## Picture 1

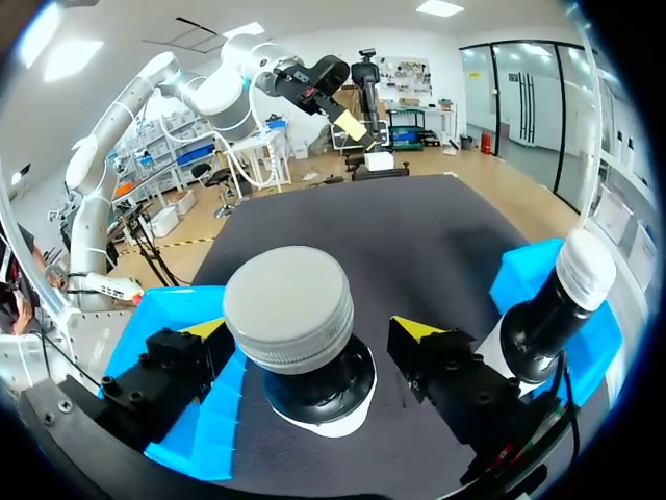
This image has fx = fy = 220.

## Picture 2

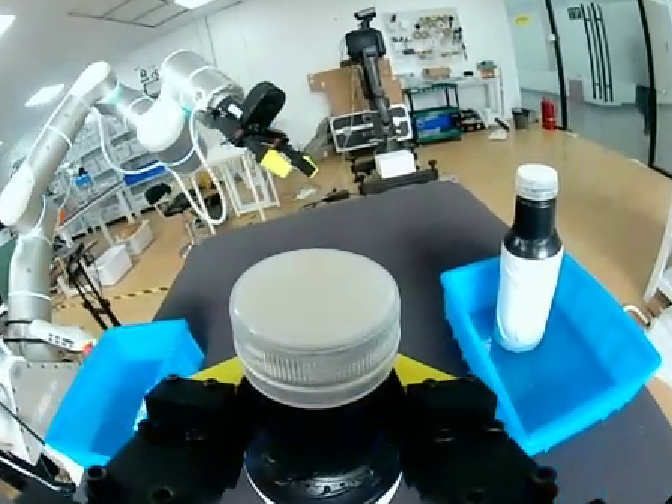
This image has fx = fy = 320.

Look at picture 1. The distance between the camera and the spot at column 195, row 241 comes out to 199 centimetres.
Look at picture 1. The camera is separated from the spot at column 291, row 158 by 383 centimetres.
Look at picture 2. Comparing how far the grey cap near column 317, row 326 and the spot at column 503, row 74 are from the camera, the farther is the spot at column 503, row 74.
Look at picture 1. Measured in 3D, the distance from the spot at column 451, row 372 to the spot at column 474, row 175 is 319 centimetres.
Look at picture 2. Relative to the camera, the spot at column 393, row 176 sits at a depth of 252 centimetres.
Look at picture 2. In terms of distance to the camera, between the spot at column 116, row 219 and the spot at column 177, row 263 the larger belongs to the spot at column 116, row 219.
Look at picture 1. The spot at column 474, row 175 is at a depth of 233 centimetres.
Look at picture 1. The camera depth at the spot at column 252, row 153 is 263 centimetres.
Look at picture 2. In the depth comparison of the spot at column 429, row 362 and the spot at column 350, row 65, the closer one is the spot at column 429, row 362.
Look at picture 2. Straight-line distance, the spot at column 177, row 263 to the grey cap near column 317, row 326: 270 centimetres.
